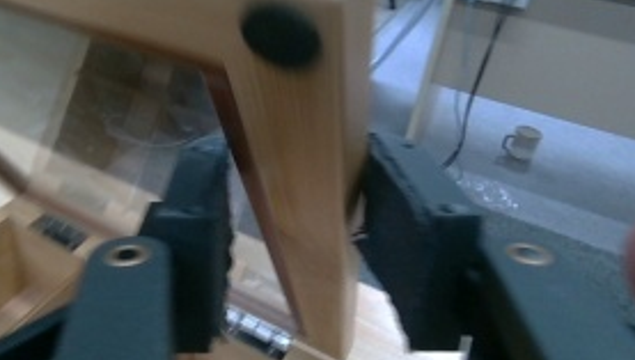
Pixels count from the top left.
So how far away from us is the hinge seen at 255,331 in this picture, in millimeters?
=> 257 mm
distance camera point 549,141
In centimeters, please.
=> 202.9 cm
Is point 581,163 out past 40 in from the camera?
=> yes
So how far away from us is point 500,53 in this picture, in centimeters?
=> 140.6 cm
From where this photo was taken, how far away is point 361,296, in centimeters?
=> 38.4 cm
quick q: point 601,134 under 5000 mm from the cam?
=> yes
